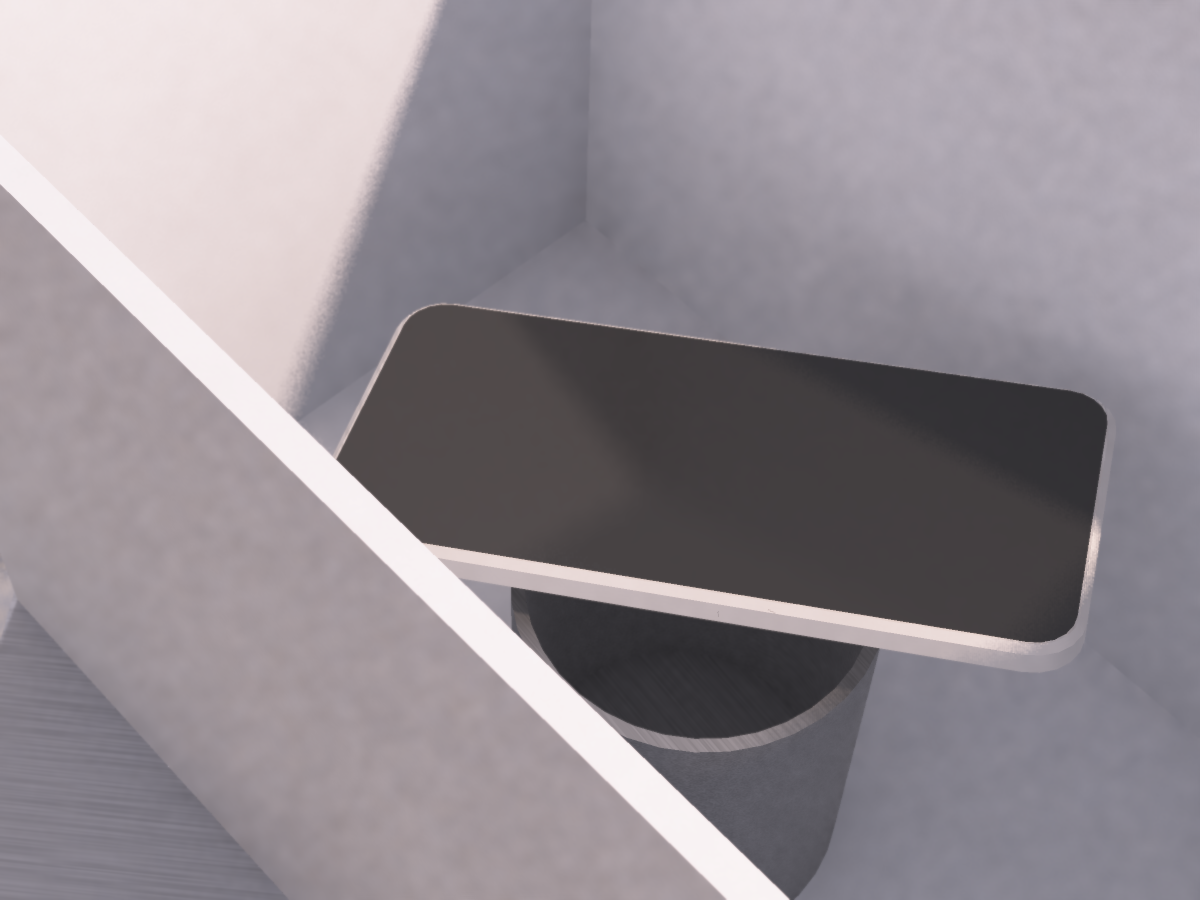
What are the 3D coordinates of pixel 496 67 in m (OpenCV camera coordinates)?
(-0.026, -0.097, 0.574)

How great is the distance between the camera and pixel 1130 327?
494 mm

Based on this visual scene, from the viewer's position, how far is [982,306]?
53.2 cm

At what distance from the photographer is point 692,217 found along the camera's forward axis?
0.610 metres

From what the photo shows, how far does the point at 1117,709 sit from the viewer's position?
57.2 centimetres

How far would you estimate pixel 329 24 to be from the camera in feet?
1.688

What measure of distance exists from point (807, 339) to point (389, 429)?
154mm

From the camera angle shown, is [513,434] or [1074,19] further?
[513,434]

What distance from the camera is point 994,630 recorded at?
438 millimetres

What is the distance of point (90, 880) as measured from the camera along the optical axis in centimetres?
54.3

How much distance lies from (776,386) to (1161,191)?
9.0 centimetres

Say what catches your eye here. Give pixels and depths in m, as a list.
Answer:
- phone [742, 482]: 0.471 m

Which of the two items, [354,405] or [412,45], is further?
[354,405]

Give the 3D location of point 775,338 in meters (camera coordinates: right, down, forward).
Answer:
(0.047, -0.030, 0.614)

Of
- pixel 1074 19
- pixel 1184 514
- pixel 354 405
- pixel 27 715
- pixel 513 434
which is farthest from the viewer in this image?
pixel 354 405

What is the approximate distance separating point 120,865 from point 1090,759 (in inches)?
9.39

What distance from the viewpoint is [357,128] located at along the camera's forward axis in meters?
0.548

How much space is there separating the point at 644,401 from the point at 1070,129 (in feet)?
0.348
